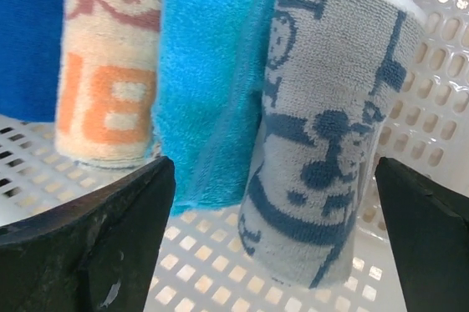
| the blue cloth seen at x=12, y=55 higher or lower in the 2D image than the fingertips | higher |
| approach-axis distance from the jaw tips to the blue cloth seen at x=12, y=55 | 7cm |
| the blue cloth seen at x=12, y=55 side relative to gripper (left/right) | left |
